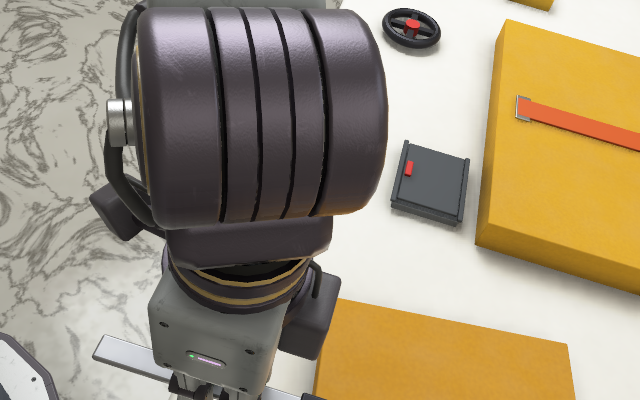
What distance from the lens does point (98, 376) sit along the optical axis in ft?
4.461

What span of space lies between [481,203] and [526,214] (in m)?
0.074

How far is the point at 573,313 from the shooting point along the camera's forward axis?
31.67 inches

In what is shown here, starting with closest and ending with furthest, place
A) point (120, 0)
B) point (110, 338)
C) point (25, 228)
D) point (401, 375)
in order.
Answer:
1. point (110, 338)
2. point (401, 375)
3. point (25, 228)
4. point (120, 0)

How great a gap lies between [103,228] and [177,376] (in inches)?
54.74

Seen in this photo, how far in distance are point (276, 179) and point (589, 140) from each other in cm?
90.2

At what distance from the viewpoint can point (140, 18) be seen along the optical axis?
0.176m

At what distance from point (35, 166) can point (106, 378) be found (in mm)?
694

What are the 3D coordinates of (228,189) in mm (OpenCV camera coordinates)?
(-27, -3, 175)

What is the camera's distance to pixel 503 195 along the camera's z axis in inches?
33.30

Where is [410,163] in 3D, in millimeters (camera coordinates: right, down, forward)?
(137, -55, 893)

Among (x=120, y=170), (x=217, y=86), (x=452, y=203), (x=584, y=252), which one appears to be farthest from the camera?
(x=452, y=203)

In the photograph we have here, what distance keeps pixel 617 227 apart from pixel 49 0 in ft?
6.896

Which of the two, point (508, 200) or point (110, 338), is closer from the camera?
point (110, 338)

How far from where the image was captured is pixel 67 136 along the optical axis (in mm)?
1790

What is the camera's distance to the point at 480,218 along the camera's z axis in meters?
0.861

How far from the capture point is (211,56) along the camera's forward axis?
0.167 meters

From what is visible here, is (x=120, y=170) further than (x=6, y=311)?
No

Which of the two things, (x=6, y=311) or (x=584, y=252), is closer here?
(x=584, y=252)

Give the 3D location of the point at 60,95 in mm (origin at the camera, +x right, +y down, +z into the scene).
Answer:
(-830, -334, 1892)

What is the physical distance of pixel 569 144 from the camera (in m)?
0.940

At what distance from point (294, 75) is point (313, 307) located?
136mm

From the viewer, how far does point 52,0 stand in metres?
2.185
